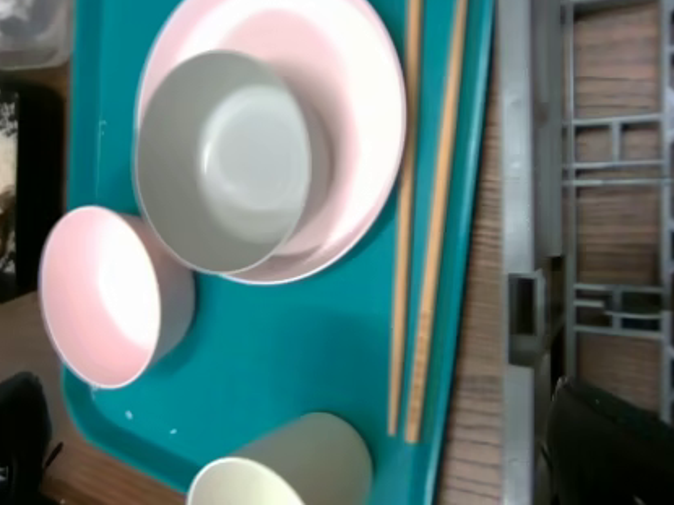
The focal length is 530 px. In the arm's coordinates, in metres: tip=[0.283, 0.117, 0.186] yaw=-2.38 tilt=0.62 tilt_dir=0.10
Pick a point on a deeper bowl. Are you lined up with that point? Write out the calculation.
Deeper bowl: at (229, 150)
Spot straight below the gripper: (489, 260)
Offset right in the image ≈ -0.155 m
Offset up in the image ≈ 0.058 m
Image right, in the arm's axes = (cos(yaw), sin(yaw)) = (cos(-2.38), sin(-2.38)) = (-0.724, -0.690)
Image up, in the arm's axes = (-sin(yaw), cos(yaw)) = (0.690, -0.724)
Move = offset right × image right + offset up × image up = -0.155 × (-0.724, -0.690) + 0.058 × (0.690, -0.724) = (0.152, 0.065) m
New position = tip + move = (0.283, 0.117) + (0.152, 0.065) = (0.435, 0.182) m
Distance to move = √(0.152² + 0.065²) = 0.165 m
Lined up (within 0.02 m)? 0.165 ≥ 0.02, so no
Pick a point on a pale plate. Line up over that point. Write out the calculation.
Pale plate: at (273, 10)
Spot straight below the gripper: (489, 260)
Offset right in the image ≈ -0.120 m
Offset up in the image ≈ 0.138 m
Image right, in the arm's axes = (cos(yaw), sin(yaw)) = (cos(-2.38), sin(-2.38)) = (-0.724, -0.690)
Image up, in the arm's axes = (-sin(yaw), cos(yaw)) = (0.690, -0.724)
Move = offset right × image right + offset up × image up = -0.120 × (-0.724, -0.690) + 0.138 × (0.690, -0.724) = (0.182, -0.017) m
New position = tip + move = (0.283, 0.117) + (0.182, -0.017) = (0.465, 0.100) m
Distance to move = √(0.182² + (-0.017)²) = 0.183 m
Lined up already (within 0.02 m)? 0.183 ≥ 0.02, so no
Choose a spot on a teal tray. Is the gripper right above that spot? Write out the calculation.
Teal tray: at (280, 356)
Spot straight below the gripper: (489, 260)
Offset right in the image ≈ -0.122 m
Offset up in the image ≈ -0.070 m
Image right, in the arm's axes = (cos(yaw), sin(yaw)) = (cos(-2.38), sin(-2.38)) = (-0.724, -0.690)
Image up, in the arm's axes = (-sin(yaw), cos(yaw)) = (0.690, -0.724)
Move = offset right × image right + offset up × image up = -0.122 × (-0.724, -0.690) + (-0.070) × (0.690, -0.724) = (0.040, 0.135) m
New position = tip + move = (0.283, 0.117) + (0.040, 0.135) = (0.323, 0.252) m
Distance to move = √(0.040² + 0.135²) = 0.141 m
Lined up (within 0.02 m)? 0.141 ≥ 0.02, so no
